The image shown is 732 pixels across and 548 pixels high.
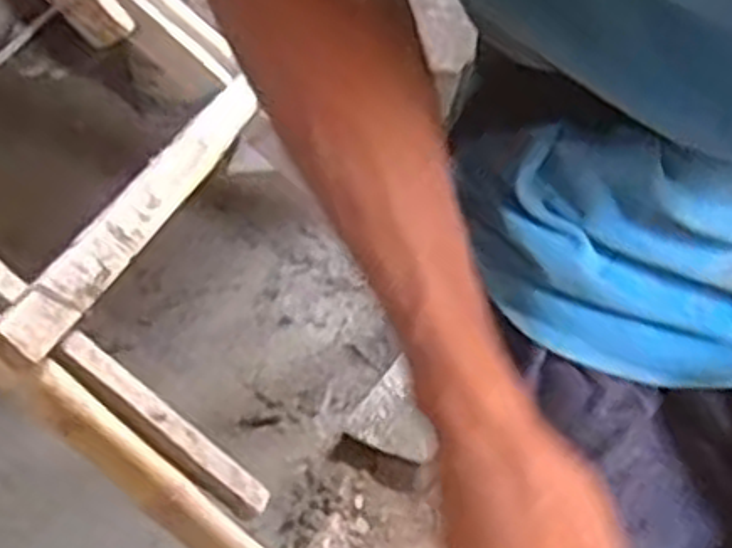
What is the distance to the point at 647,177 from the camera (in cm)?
44.1

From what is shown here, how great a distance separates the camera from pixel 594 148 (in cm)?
44.4

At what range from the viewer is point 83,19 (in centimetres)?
149.4

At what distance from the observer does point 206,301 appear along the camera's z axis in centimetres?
197.4

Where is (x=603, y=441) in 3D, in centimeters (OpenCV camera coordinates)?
(12.1, 8.5, 49.3)

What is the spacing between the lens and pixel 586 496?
39.8 centimetres

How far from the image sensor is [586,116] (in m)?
0.444

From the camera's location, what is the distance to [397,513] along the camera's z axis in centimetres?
144.6

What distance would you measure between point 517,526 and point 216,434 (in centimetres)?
132.9

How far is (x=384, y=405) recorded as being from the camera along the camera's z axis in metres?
1.581

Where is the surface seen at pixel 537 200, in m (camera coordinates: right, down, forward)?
(0.082, -0.034, 0.469)

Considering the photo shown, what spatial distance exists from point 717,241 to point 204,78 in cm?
211.5

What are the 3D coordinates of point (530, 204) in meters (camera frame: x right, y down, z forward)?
(0.078, -0.033, 0.469)

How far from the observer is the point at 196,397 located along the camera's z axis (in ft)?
5.834
